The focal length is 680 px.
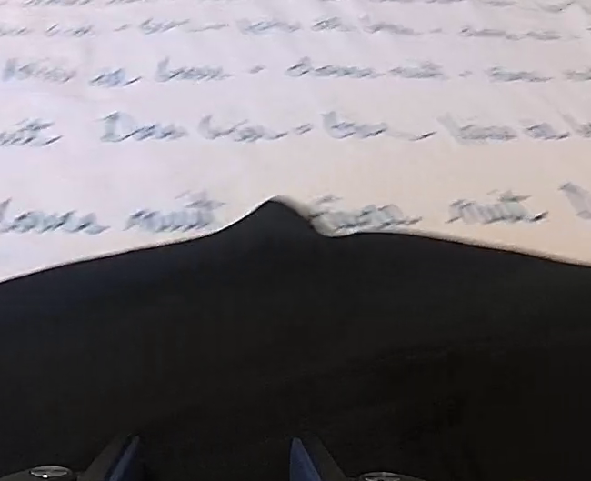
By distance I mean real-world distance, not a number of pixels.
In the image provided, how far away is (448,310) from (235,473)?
0.284ft

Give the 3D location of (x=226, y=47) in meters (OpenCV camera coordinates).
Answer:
(-0.037, -0.108, 0.367)

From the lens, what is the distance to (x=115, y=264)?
0.662 ft

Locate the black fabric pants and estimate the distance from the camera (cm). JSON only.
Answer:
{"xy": [321, 370], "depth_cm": 17.4}

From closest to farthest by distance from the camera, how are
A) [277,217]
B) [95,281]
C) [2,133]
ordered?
1. [95,281]
2. [277,217]
3. [2,133]

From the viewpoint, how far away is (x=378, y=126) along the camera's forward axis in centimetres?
31.0

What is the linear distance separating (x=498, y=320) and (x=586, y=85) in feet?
0.826

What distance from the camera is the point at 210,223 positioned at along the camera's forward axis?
239 millimetres

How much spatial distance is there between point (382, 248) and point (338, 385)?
0.064m

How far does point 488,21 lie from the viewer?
0.455 metres

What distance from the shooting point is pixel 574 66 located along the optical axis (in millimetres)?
408

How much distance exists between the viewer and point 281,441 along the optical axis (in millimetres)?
154

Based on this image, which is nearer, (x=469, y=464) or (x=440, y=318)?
(x=469, y=464)

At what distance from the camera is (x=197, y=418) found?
0.509 ft

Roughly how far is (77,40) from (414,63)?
192 millimetres

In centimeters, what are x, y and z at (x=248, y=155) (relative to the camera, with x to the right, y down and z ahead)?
(-1.9, -3.5, 27.9)

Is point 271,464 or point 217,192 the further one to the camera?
point 217,192

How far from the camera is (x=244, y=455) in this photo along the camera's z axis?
0.149 meters
